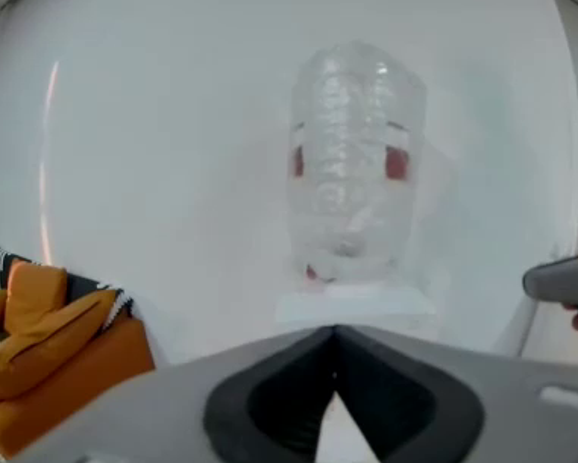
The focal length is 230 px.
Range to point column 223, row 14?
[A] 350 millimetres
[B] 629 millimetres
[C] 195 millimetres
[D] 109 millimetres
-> [B]
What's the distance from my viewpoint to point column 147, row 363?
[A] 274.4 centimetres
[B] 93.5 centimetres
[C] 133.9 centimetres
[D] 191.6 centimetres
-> [B]
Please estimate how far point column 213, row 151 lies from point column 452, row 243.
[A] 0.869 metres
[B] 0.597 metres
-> [A]
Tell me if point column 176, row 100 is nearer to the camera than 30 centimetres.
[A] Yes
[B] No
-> [B]
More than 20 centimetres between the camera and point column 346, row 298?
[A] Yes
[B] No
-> [A]
